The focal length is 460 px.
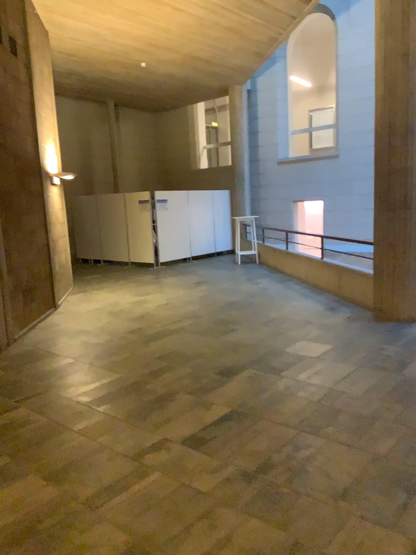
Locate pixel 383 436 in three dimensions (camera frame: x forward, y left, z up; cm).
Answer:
(289, -112, -104)

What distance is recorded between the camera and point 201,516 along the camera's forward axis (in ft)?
7.36

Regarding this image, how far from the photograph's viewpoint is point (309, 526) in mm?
2141

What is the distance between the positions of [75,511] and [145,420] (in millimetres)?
987

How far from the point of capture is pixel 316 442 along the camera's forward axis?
2.87 meters

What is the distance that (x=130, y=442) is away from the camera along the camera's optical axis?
297 cm

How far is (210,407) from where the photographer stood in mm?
3438

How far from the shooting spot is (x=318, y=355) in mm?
4426

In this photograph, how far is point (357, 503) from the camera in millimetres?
2287

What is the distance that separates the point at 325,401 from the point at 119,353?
2.23m

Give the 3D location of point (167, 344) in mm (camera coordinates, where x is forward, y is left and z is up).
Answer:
(4941, 436, -793)

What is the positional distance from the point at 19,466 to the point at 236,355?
91.0 inches

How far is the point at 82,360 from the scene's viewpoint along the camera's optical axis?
15.0 feet

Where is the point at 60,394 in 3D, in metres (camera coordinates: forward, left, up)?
(3.78, 1.21, -1.02)

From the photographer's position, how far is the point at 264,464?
2654 millimetres

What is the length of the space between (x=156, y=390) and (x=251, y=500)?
5.29 feet

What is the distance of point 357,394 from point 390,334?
1.66m
